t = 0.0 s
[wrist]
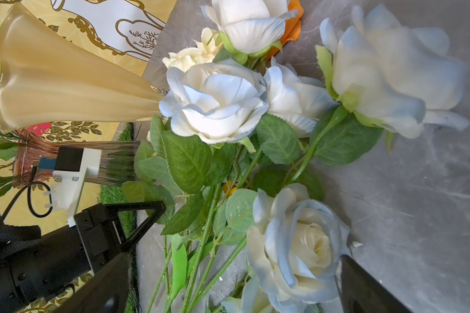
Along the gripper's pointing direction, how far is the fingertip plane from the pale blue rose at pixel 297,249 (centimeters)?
3.8 cm.

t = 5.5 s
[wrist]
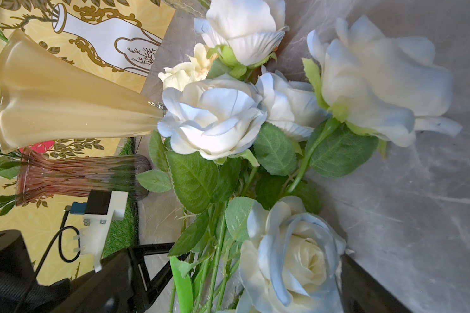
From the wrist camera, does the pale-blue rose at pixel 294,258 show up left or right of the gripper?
Right.

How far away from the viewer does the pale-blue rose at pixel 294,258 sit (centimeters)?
14.5 cm.

